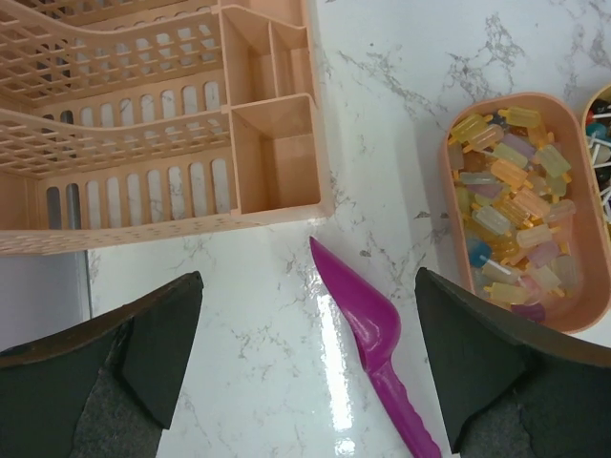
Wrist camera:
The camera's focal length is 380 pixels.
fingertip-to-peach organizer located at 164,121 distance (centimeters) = 21.1
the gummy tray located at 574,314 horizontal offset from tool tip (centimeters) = right 21.3
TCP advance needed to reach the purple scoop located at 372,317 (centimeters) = 5.6
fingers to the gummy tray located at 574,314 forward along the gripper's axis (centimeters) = 5.6
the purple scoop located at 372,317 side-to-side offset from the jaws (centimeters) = right 5.1
